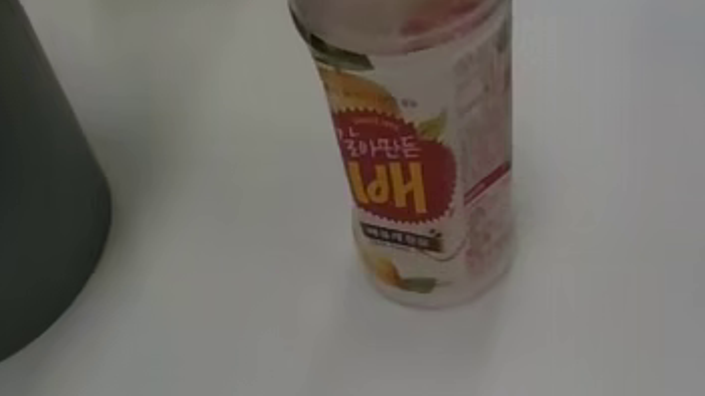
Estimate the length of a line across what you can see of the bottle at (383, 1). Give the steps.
True size ≈ 6.3 cm
Opposite edges: (288, 1), (511, 1)
Apparent size = 511 - 288 = 223 px
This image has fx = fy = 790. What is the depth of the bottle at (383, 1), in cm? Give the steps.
Distance from the camera = focal length × true size / apparent size = 790 × 6.3 / 223 = 22.3 cm
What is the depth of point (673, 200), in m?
0.347
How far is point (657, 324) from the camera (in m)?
0.317
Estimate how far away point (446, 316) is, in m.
0.333
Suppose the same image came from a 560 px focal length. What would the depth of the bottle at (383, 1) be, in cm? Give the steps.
Distance from the camera = focal length × true size / apparent size = 560 × 6.3 / 223 = 15.8 cm
